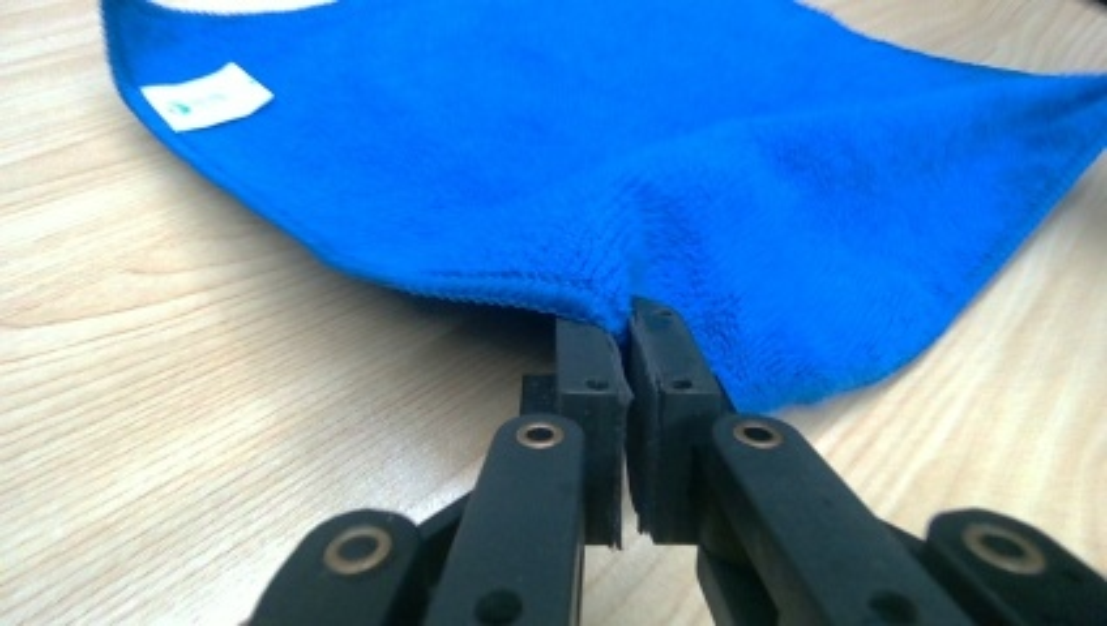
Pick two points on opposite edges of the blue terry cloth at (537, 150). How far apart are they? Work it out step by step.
True size ≈ 32.4 cm
Edges: (111, 48), (1004, 262)
Apparent size = √((1004 - 111)² + (262 - 48)²) = 918 px
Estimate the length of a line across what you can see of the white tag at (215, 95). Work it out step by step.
True size ≈ 3.4 cm
Edges: (158, 111), (259, 84)
Apparent size = √((259 - 158)² + (111 - 84)²) = 105 px
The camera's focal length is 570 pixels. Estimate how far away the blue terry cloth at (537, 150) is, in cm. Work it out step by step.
Depth = focal length × true size / apparent size = 570 × 32.4 / 918 = 20.1 cm
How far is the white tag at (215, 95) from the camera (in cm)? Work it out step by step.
Depth = focal length × true size / apparent size = 570 × 3.4 / 105 = 18.5 cm
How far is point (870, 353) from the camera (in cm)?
17.0
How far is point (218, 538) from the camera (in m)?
0.121
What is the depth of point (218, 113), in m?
0.191
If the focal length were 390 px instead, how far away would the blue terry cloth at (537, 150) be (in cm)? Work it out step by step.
Depth = focal length × true size / apparent size = 390 × 32.4 / 918 = 13.8 cm
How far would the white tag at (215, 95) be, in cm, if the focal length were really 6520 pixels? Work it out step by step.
Depth = focal length × true size / apparent size = 6520 × 3.4 / 105 = 211.1 cm
